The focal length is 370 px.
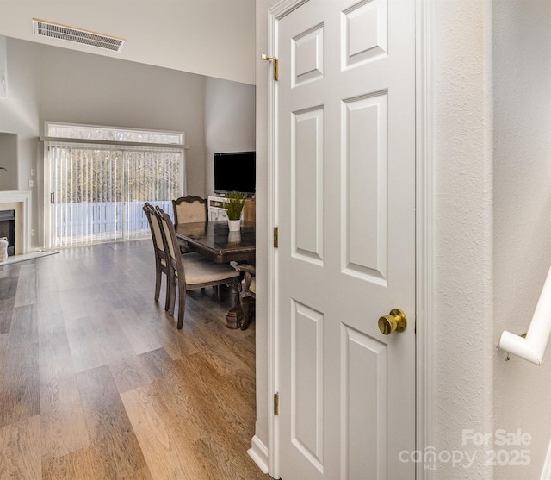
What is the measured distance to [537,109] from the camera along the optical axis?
982 millimetres

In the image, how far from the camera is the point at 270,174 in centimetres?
148

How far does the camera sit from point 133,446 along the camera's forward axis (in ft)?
5.84

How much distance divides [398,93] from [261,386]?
4.33 ft

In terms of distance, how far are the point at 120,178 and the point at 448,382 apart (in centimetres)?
805

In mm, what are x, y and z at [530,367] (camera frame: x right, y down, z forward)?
(727, 363, 1044)

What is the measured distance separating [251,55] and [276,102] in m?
3.09

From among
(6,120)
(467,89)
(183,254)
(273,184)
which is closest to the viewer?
(467,89)

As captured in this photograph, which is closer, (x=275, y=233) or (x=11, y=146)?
(x=275, y=233)

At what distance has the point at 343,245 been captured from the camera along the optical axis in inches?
46.3

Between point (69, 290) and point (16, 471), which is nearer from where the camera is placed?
point (16, 471)

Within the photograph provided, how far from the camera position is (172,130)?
8461 mm

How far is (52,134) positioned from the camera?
22.8 feet

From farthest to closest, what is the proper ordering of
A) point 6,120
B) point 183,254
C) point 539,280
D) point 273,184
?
1. point 6,120
2. point 183,254
3. point 273,184
4. point 539,280

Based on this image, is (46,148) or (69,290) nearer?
(69,290)

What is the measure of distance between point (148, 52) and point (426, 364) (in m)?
4.11

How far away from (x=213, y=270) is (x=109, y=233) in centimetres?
529

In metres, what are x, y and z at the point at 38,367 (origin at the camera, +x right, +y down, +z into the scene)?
(-1.64, 0.88, 2.53)

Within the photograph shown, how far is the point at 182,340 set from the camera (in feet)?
9.83

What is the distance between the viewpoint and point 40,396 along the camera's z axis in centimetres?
219

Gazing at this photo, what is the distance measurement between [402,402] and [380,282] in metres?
0.34

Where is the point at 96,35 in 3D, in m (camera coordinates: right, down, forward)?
(-1.65, -1.89, 3.39)

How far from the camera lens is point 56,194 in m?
7.11
